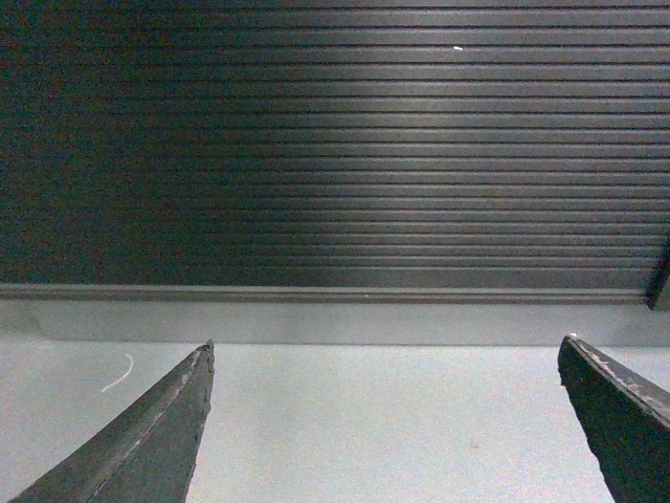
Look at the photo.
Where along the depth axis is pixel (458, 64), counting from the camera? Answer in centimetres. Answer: Depth: 61.1 cm.
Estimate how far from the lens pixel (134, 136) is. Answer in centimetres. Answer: The camera is 65.4 cm from pixel (134, 136).
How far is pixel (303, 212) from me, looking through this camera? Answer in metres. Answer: The camera is 0.712 m from pixel (303, 212).
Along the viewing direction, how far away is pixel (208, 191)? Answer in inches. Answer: About 27.2 in.
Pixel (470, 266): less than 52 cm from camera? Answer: no
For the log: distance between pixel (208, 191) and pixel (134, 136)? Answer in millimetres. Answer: Approximately 137 mm.
